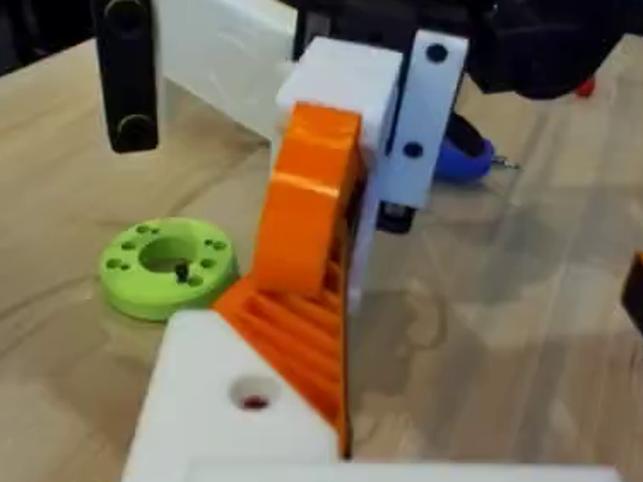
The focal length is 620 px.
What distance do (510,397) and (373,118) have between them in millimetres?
238

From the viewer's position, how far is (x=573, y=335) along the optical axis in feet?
1.301

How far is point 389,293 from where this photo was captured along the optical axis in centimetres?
42.2

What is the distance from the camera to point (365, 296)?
420 mm

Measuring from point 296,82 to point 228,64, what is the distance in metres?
0.099

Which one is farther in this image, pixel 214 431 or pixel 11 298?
pixel 11 298

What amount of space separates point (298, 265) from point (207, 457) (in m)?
0.051

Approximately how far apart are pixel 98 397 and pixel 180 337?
21.2 cm

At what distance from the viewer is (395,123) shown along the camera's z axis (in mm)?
234

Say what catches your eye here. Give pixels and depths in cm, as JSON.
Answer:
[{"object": "round green disc", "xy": [166, 265], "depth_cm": 43.2}, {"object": "holder", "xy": [144, 291], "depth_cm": 38.7}]

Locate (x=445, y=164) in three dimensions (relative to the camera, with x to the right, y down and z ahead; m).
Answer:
(0.103, -0.063, 0.516)

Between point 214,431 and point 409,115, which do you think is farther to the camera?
point 409,115

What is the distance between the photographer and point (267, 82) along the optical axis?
26.6cm

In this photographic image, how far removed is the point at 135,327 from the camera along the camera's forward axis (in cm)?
38.9

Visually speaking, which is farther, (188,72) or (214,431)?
(188,72)

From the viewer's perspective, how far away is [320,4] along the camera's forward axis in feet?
0.741

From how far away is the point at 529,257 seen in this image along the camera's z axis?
46.0 cm

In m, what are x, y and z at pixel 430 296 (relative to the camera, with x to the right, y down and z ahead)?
(0.074, 0.038, 0.422)
